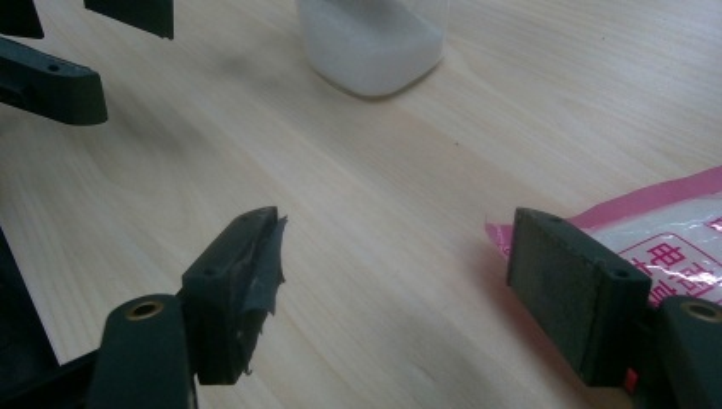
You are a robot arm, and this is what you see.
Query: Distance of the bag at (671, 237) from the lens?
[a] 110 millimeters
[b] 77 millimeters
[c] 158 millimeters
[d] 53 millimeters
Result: a
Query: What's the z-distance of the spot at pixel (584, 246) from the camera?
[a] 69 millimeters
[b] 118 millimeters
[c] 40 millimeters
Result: a
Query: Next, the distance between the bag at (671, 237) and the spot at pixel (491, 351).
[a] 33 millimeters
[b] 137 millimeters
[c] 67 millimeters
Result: c
